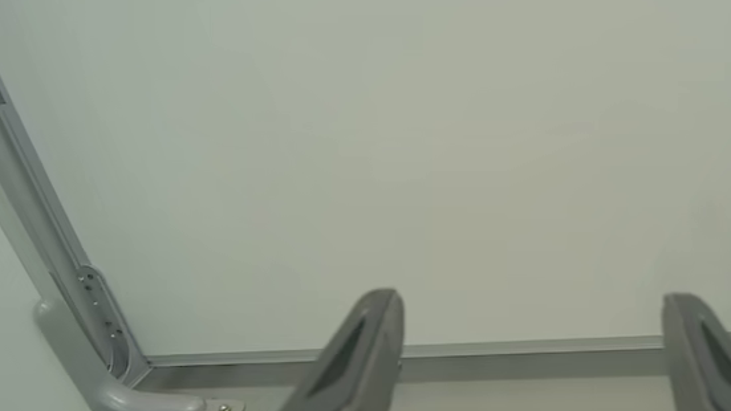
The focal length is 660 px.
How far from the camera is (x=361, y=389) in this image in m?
0.093

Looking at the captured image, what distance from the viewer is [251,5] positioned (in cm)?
72.7

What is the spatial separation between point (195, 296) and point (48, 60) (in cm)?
32.9

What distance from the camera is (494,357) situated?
0.838 m

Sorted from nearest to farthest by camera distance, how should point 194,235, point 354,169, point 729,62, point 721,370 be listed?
point 721,370 → point 729,62 → point 354,169 → point 194,235

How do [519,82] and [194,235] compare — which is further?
[194,235]

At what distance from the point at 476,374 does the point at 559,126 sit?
372mm

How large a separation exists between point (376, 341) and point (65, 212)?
0.913 meters

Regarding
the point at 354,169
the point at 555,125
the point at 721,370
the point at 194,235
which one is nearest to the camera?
the point at 721,370

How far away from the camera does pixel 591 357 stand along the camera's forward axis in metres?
0.799

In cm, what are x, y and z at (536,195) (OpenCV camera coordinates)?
(19.1, -1.1, 70.4)

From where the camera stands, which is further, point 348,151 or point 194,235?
point 194,235

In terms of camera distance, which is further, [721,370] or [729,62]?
[729,62]

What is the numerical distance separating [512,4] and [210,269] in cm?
51.8

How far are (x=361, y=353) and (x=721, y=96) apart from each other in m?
0.621

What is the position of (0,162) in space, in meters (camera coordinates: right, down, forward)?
(-0.412, -0.046, 0.850)

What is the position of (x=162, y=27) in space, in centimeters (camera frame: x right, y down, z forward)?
(-21.1, -18.9, 77.1)

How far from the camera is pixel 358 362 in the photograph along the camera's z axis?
0.098m

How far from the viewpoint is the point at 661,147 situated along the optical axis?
635 millimetres

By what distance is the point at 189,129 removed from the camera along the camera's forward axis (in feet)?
2.680

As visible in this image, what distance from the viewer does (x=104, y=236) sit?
3.058 feet

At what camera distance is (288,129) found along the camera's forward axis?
30.44 inches

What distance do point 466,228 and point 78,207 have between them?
50.6 cm
